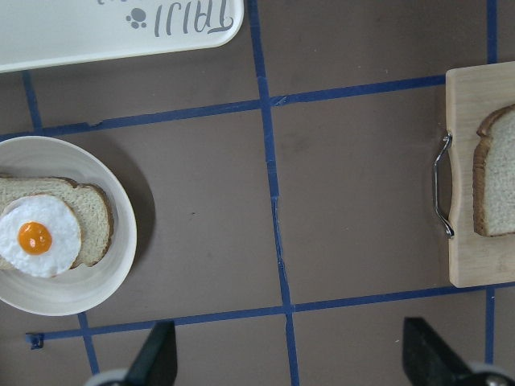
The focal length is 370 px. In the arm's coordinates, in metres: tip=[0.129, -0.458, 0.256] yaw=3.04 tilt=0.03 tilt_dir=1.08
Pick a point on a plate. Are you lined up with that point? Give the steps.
Plate: pixel (72, 296)
Spot straight below the gripper: (273, 211)
Error right in the picture: about -0.231 m
Error up in the picture: about -0.093 m
Picture right, in the arm's axes = (cos(yaw), sin(yaw)) = (cos(3.04), sin(3.04)) = (-0.995, 0.101)
Picture up, in the arm's axes = (-sin(yaw), cos(yaw)) = (-0.101, -0.995)
Move = error right * picture right + error up * picture up = -0.231 * (-0.995, 0.101) + (-0.093) * (-0.101, -0.995) = (0.239, 0.069) m
New position = tip + move = (0.129, -0.458) + (0.239, 0.069) = (0.368, -0.389) m
Distance to move = sqrt(0.239^2 + 0.069^2) = 0.249 m
Lined up (within 0.02 m)? 0.249 >= 0.02, so no
